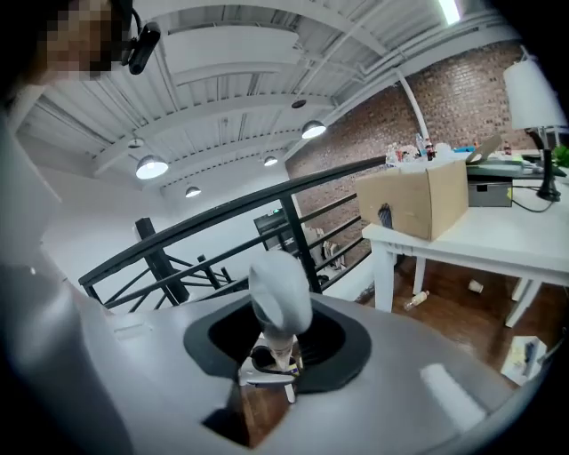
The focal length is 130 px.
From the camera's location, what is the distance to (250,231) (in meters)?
5.77

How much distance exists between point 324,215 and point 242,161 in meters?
4.22

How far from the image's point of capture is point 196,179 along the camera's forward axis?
190.37 inches

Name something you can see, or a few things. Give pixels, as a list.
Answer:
- cup (476, 286)
- small white pan (268, 369)
- bottle (415, 300)

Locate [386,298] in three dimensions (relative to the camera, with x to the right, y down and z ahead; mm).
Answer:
(383, 272, 378)

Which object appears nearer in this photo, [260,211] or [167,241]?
[167,241]

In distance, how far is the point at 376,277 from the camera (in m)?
0.39

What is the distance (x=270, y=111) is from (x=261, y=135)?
49.42 inches

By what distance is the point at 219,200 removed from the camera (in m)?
5.24

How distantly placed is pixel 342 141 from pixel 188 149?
421.7 cm

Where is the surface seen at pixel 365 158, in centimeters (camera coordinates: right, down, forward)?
(210.6, -160.9, 282.6)

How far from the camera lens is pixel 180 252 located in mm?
4507

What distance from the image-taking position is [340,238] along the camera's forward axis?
485.2cm

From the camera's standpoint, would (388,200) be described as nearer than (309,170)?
Yes

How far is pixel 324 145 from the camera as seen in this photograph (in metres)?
3.82

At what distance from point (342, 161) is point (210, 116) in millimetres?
3436

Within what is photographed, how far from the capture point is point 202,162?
3.55 m

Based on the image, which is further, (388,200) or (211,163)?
(211,163)
